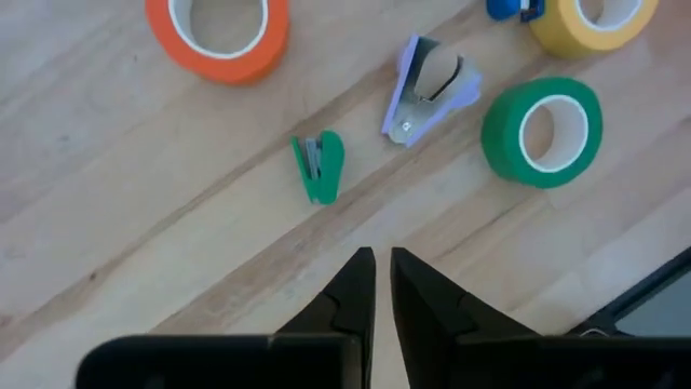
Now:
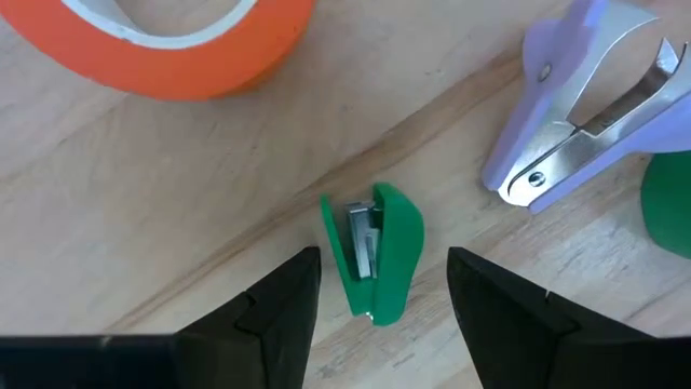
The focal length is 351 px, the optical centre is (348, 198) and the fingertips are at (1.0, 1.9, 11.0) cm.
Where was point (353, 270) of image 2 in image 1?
[308, 174]
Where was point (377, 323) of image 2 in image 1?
[322, 202]
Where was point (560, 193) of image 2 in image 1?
[420, 133]
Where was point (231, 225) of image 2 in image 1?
[246, 152]
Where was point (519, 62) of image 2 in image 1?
[395, 67]
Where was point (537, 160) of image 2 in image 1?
[405, 116]
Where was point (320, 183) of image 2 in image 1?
[292, 130]
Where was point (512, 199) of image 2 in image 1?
[396, 139]
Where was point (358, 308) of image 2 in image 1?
[313, 193]
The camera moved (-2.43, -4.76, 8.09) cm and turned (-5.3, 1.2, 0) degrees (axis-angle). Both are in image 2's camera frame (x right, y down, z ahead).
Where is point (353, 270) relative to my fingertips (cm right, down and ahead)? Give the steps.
In image 1: (308, 174)
Lens distortion: small
Without the rotation = (308, 174) rotated by (5.3, -1.2, 0) degrees = (300, 141)
Disparity in y = 141 - 270 = -129 px
Pixels from centre = 141 - 198 = -57 px
Depth = (focal length · move down - pixels from centre · move ahead) / disparity = (351 · (-4.76) - (-57) · 8.09) / (-129) = (-1670.76 - (-461.13)) / (-129) = -1209.63 / (-129) = 9.4 cm
Right of the camera = (x - centre x) · depth / focal length = (353 - 348) · 9.4 / 351 = 0.1 cm
Down from the camera = (y - centre y) · depth / focal length = (270 - 198) · 9.4 / 351 = 1.9 cm
From the fingertips = (right, down, depth) - fingertips = (0.1, 1.9, 9.4) - (1.0, 1.9, 11.0) = (-0.9, 0.0, -1.6) cm
Between the fingers? yes
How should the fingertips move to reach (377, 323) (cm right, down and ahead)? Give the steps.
In image 1: (322, 202)
Lens distortion: small
Without the rotation = (322, 202) rotated by (5.3, -1.2, 0) degrees = (314, 169)
Disparity in y = 169 - 323 = -154 px
Pixels from centre = 169 - 198 = -29 px
Depth = (focal length · move down - pixels from centre · move ahead) / disparity = (351 · (-4.76) - (-29) · 8.09) / (-154) = (-1670.76 - (-234.61)) / (-154) = -1436.15 / (-154) = 9.3 cm
Right of the camera = (x - centre x) · depth / focal length = (377 - 348) · 9.3 / 351 = 0.8 cm
Down from the camera = (y - centre y) · depth / focal length = (323 - 198) · 9.3 / 351 = 3.3 cm
From the fingertips = (right, down, depth) - fingertips = (0.8, 3.3, 9.3) - (1.0, 1.9, 11.0) = (-0.2, 1.4, -1.7) cm
Between the fingers? yes
